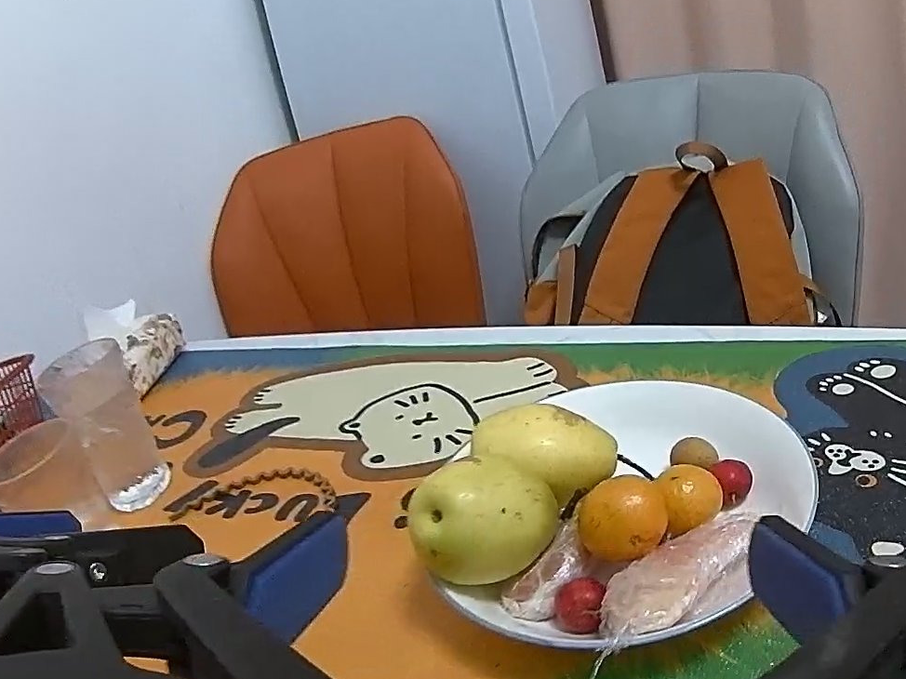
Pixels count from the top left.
Q1. Image-space vertical direction of the orange at (619, 519) relative to the white plate at (646, 414): up or down?
A1. Down

Q2. Assess: is the orange at (619, 519) too wide for a finger spread of 3cm? Return a boolean.
A2. True

Q3. Which way in the image, up or down, should the robot move the small red fruit at (579, 599) to put it at the white plate at (646, 414)?
A3. Up

